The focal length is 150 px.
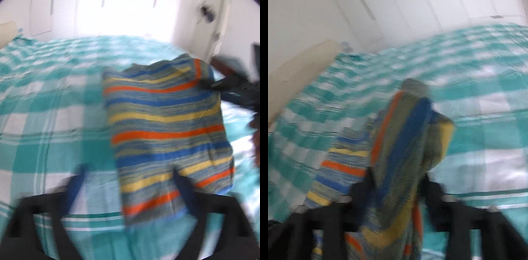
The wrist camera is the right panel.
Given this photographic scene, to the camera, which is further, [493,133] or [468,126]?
[468,126]

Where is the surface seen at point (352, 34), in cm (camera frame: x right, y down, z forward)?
(-68.8, -147.1, 188.4)

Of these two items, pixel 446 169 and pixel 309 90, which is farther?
pixel 309 90

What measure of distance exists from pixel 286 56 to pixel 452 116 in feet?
5.018

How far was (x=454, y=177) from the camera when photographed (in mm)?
231

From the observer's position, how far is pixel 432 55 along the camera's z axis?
74.2cm

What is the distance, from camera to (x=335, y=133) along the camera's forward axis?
558 millimetres

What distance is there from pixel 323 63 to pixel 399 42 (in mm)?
1140

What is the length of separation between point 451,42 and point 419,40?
3.751 feet

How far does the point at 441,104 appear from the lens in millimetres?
390

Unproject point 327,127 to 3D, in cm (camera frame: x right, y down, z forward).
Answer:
(-32.1, -1.1, 63.2)

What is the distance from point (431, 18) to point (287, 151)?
1.989 m

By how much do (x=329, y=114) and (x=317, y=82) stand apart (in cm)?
41.7

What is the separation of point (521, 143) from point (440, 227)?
23.9cm

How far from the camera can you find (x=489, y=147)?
0.231 m

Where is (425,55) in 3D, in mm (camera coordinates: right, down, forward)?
(163, -447, 809)

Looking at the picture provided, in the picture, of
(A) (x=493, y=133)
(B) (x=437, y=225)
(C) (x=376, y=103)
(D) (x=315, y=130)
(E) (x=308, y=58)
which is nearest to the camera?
(B) (x=437, y=225)

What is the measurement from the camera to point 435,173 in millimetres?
256

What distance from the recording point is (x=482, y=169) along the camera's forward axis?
213 millimetres

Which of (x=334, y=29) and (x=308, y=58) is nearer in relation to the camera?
(x=308, y=58)

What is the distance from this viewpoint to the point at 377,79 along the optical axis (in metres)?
0.826

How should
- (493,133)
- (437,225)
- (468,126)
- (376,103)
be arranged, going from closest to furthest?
1. (437,225)
2. (493,133)
3. (468,126)
4. (376,103)

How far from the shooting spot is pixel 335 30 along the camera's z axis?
159.9cm
